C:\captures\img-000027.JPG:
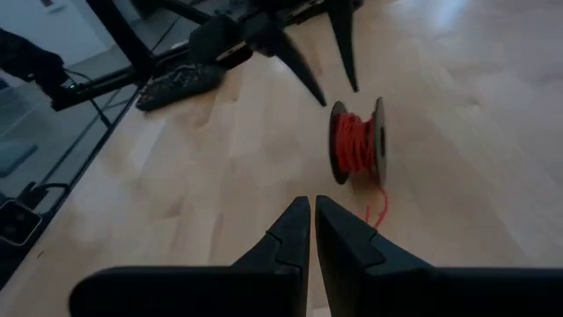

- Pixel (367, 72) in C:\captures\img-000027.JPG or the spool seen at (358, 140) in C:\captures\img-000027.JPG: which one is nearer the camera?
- The spool seen at (358, 140) in C:\captures\img-000027.JPG.
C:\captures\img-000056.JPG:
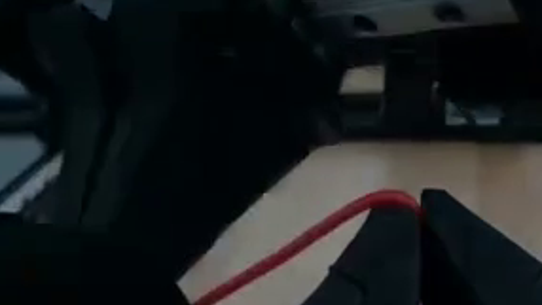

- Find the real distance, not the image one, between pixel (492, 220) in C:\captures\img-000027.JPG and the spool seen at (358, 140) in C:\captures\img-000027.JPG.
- 10.1 centimetres.
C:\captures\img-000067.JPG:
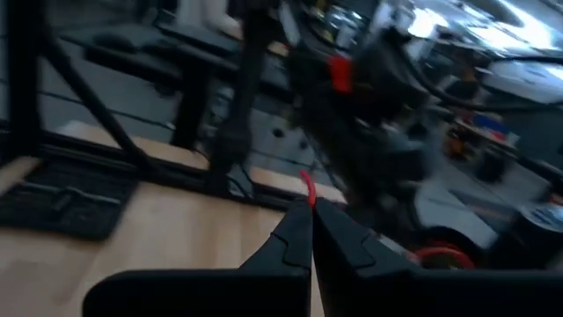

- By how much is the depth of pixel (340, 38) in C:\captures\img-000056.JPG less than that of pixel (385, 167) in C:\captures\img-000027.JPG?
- 8.8 centimetres.
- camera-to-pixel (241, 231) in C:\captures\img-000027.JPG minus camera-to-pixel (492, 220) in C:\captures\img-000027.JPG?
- 6.2 centimetres.
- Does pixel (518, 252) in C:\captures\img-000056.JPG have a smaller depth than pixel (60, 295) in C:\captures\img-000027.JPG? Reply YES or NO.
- YES.
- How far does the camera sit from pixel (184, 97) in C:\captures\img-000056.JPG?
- 14.6 centimetres.
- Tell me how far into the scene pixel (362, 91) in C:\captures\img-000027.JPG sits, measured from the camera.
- 33.6 centimetres.
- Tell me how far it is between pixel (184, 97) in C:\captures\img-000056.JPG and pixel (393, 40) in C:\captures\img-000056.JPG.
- 5.0 centimetres.
